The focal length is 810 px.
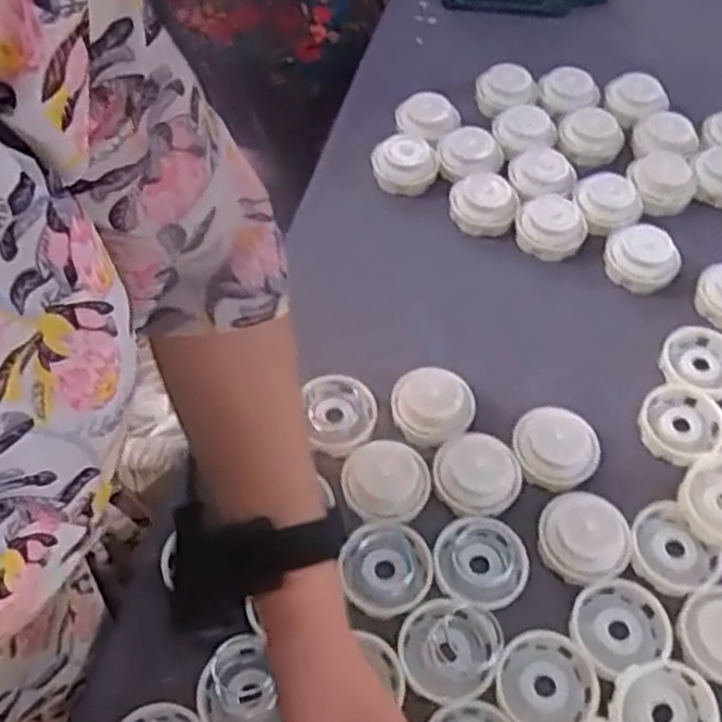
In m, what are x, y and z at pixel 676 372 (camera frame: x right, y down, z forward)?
(0.244, 0.009, 0.627)

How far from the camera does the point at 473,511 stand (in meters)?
0.556

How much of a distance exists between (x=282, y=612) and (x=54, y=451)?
14.4 centimetres

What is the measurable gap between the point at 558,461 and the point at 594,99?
0.411 meters

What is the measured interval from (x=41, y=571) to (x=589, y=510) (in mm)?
361

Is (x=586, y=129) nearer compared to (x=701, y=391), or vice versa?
(x=701, y=391)

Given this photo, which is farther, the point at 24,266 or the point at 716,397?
the point at 716,397

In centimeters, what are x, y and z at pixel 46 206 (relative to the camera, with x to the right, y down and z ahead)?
(-10.2, -5.0, 26.1)

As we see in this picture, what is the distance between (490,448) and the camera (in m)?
0.575

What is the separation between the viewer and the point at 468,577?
1.757 ft

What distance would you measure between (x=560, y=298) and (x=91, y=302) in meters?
0.555

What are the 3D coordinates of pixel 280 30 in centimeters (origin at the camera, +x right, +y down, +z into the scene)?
(-9.2, -37.6, 92.0)

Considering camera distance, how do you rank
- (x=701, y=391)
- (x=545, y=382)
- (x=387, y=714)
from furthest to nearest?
(x=545, y=382) → (x=701, y=391) → (x=387, y=714)

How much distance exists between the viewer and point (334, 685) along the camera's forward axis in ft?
1.209

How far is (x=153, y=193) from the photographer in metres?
0.339

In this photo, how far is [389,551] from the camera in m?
0.537

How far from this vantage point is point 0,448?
0.894 feet

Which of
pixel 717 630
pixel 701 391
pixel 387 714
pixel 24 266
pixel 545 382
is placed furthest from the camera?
pixel 545 382

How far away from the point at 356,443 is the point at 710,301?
31.5 centimetres

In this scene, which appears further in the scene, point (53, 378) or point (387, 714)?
point (387, 714)

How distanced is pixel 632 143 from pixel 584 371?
0.225 m

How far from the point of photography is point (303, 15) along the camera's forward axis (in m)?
0.915

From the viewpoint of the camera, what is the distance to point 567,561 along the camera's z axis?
53.3cm
